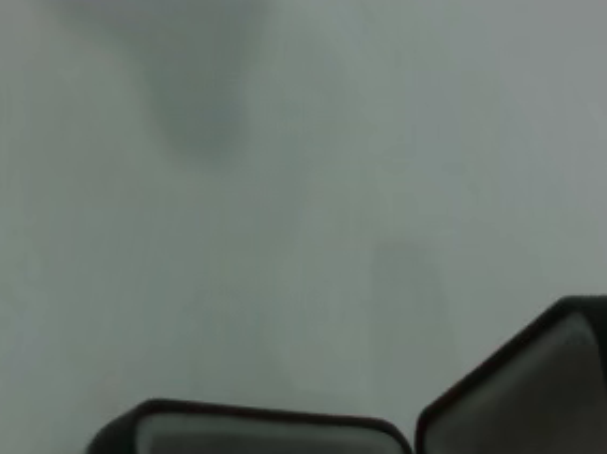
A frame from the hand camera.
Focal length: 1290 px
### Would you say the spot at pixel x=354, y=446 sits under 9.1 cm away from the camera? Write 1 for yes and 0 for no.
0

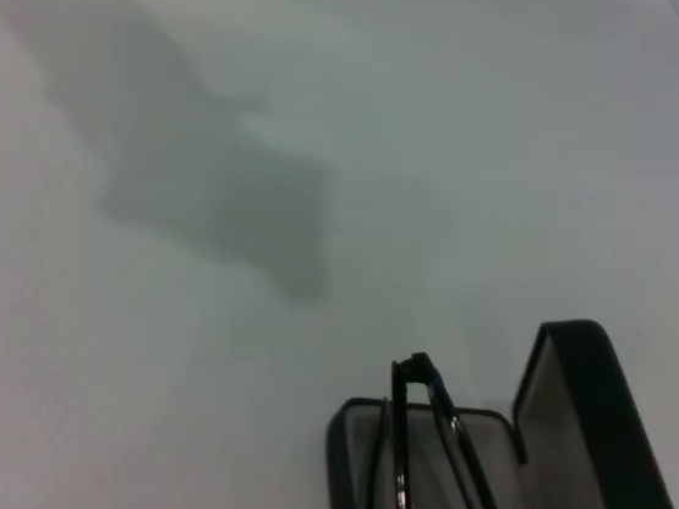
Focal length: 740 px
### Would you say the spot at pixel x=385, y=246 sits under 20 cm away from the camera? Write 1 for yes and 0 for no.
0

